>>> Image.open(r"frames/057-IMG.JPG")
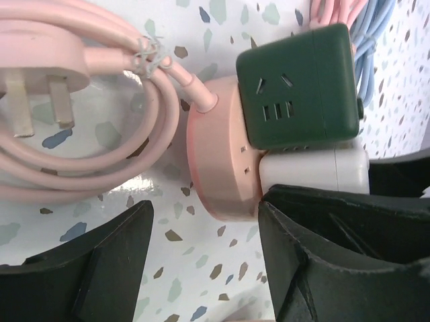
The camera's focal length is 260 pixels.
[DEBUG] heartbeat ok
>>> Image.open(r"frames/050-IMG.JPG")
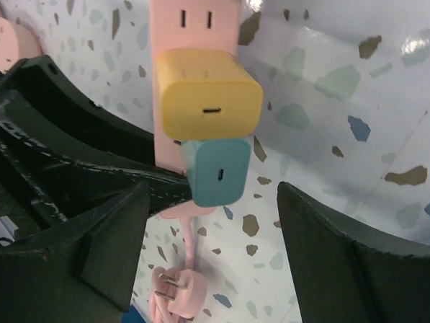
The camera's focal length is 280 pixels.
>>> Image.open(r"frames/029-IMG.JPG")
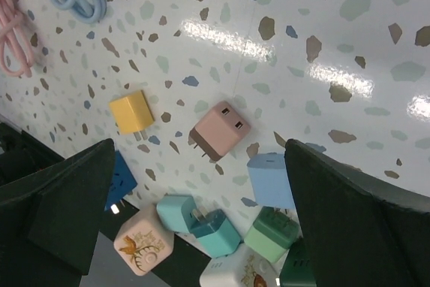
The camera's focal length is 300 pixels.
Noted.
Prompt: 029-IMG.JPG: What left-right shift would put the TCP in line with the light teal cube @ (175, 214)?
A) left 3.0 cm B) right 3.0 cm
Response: A)

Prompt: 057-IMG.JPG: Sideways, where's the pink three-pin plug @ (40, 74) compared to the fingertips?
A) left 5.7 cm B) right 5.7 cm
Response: A)

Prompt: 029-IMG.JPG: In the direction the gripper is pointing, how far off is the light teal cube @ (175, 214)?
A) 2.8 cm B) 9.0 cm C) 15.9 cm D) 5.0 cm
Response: D)

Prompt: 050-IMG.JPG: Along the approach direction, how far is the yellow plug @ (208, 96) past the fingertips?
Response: 0.5 cm

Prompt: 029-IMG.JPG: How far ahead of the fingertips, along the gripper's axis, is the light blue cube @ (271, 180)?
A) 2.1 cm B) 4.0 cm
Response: B)

